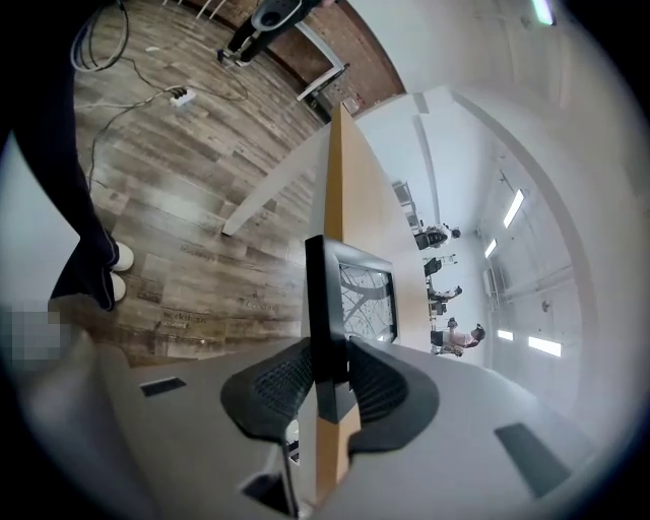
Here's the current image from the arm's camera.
Checking the spot at pixel column 206, row 156 against the table at column 340, row 173, the one with less depth is the table at column 340, row 173.
The range from the camera to the spot at pixel column 348, row 381 is 9.7 cm.
The z-distance from the camera to the spot at pixel column 330, row 168 is 20.4 cm.
The spot at pixel column 410, row 156 is at a depth of 291.0 cm.
